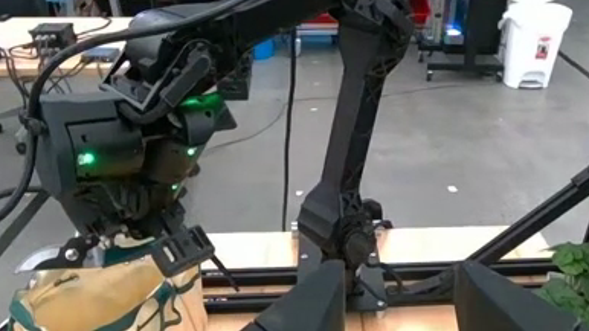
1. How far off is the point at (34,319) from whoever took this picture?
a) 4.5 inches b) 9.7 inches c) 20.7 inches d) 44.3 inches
c
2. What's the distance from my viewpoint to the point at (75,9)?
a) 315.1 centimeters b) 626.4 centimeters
a
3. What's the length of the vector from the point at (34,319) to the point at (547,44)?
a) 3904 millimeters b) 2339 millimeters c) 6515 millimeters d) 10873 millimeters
a
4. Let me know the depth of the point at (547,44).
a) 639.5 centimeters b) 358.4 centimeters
b
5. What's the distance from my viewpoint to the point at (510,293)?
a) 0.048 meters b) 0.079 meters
b
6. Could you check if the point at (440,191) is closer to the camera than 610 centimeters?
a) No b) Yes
b
